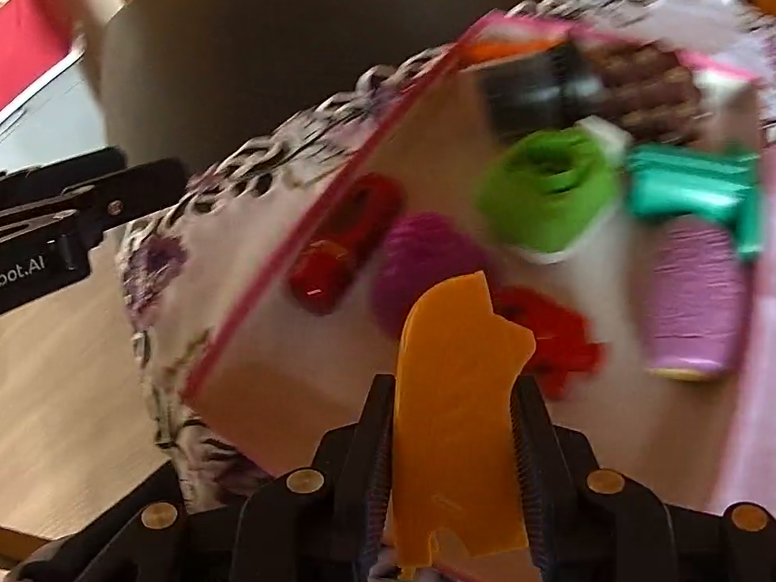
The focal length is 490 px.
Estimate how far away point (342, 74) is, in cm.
32.9
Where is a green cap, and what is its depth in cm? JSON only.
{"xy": [551, 190], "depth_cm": 19.0}
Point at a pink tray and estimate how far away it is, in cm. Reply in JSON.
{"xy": [322, 214], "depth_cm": 21.2}
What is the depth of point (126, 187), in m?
0.142
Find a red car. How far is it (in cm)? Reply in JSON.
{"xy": [346, 246], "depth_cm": 20.1}
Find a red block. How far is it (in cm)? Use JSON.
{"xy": [555, 333], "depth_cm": 17.5}
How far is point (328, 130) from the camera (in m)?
0.288
